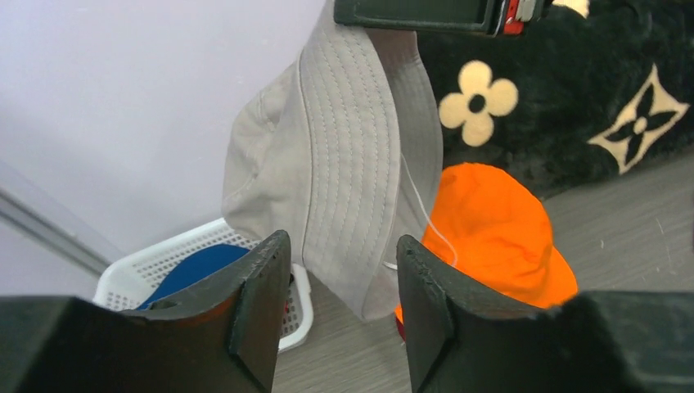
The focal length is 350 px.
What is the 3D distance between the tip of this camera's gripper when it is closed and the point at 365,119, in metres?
0.077

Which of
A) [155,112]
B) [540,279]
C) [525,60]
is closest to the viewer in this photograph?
[540,279]

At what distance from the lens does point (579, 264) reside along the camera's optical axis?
54.1cm

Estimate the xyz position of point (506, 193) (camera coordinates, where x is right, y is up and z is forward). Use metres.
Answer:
(0.167, 0.005, 0.370)

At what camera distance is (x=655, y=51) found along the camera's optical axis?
479mm

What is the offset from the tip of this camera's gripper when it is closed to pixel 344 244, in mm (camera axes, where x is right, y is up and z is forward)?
(1, -8, 53)

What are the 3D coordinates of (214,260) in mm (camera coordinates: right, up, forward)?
(-235, -110, 627)

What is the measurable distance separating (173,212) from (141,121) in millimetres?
201

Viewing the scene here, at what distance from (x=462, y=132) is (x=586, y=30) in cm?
21.5

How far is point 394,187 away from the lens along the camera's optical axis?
18.8 centimetres

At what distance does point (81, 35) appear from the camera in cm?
45.4

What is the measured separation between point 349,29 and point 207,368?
184 mm

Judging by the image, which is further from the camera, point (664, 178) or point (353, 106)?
point (664, 178)

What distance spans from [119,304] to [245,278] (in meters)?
0.654

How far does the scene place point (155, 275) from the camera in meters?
0.651

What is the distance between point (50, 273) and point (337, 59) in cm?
68.4

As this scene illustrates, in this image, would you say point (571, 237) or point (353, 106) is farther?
point (571, 237)

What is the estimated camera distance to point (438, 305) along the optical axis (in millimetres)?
81

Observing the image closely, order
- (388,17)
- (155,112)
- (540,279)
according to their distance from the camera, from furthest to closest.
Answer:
1. (155,112)
2. (540,279)
3. (388,17)

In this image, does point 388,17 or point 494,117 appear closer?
point 388,17

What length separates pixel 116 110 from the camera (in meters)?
0.525

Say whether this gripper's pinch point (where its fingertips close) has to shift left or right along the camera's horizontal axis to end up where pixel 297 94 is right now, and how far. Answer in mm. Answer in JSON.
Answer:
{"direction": "left", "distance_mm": 27}

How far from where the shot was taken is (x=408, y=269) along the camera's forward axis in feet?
0.382

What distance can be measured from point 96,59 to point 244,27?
20.3cm

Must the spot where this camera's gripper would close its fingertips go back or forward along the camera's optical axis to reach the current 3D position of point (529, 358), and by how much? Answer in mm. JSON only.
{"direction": "back", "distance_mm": 102}

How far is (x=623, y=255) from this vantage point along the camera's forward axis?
53.5cm

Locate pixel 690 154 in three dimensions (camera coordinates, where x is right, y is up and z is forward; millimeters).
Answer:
(602, 78, 614)
